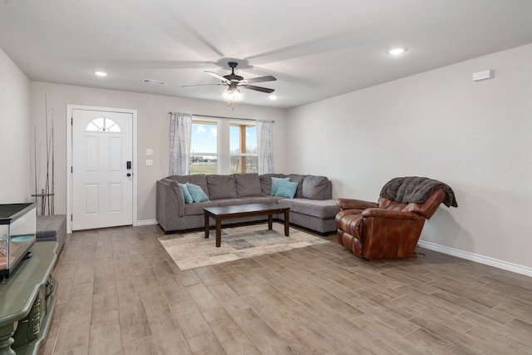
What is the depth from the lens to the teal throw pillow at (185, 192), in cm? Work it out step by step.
Edge pixels: (182, 183), (190, 203)
Actual size across the view ≈ 37.7 cm
Size in pixels = √((190 − 182)² + (203 − 183)²) = 22 px
Focal length ≈ 290 px
Depth = focal length × actual size ÷ size in pixels = 290 × 37.7 ÷ 22 = 497.0 cm
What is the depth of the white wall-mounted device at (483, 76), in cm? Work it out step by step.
Edge pixels: (472, 77), (494, 73)
Actual size across the view ≈ 26.5 cm
Size in pixels = √((494 − 472)² + (77 − 73)²) = 22 px
Depth = focal length × actual size ÷ size in pixels = 290 × 26.5 ÷ 22 = 349.3 cm
